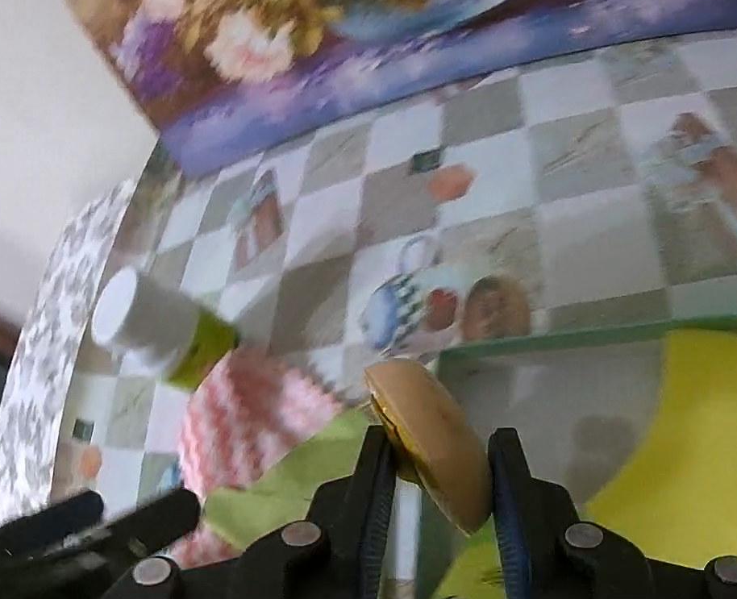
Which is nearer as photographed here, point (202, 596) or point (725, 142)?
point (202, 596)

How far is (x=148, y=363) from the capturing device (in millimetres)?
279

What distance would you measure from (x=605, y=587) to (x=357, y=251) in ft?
0.928

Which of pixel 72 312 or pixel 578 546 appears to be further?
pixel 72 312

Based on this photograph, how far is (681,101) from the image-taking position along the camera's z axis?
0.817 feet

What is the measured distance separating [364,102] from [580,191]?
0.214 metres

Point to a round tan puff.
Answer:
(427,440)

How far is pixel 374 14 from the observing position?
337mm

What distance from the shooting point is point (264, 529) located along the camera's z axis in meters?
0.248

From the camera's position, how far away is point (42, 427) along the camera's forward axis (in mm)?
470

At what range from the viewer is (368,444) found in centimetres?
11.0

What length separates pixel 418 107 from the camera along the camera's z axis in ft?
1.218

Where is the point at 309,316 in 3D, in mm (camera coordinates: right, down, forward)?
(-39, 11, 324)

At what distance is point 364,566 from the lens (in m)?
0.074

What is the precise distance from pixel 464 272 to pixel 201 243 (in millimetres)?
266

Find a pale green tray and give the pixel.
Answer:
[709,317]

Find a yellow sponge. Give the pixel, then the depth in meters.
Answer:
(718, 428), 0.145 meters

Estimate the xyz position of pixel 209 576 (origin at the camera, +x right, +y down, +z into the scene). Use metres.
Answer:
(-0.028, 0.046, 0.072)

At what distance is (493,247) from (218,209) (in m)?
0.284

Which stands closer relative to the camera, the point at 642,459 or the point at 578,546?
the point at 578,546
